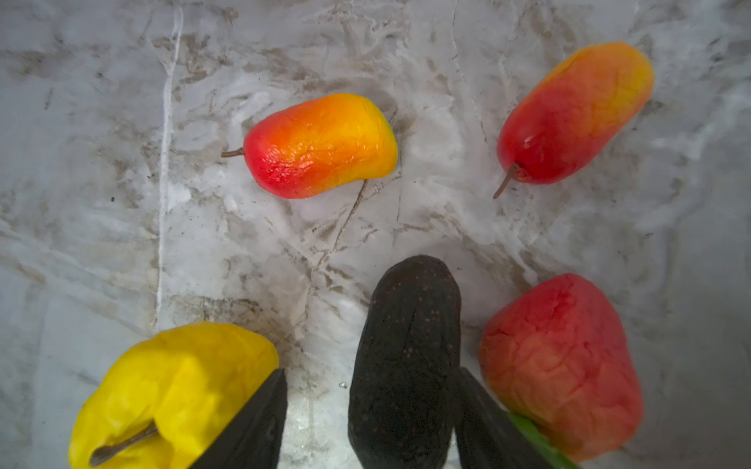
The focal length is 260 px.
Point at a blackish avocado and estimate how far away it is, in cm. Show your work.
Location: (403, 394)
Opposite edges: (355, 359), (458, 366)
Apparent size = √((458 - 355)² + (366 - 359)²) = 103 px
Real size ≈ 4.2 cm
Distance = focal length × real size / apparent size = 260 × 4.2 / 103 = 10.6 cm
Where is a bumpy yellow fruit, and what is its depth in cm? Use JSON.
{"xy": [184, 380], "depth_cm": 9.5}
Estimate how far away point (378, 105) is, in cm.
16.8
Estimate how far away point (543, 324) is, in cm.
10.9
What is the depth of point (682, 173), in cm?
14.5
